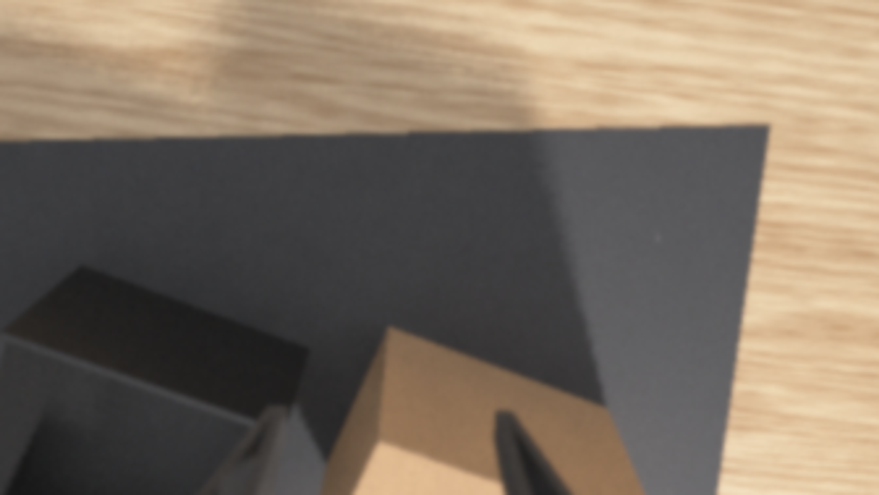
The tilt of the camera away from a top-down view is 22 deg.
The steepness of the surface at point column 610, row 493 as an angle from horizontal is 90 deg.
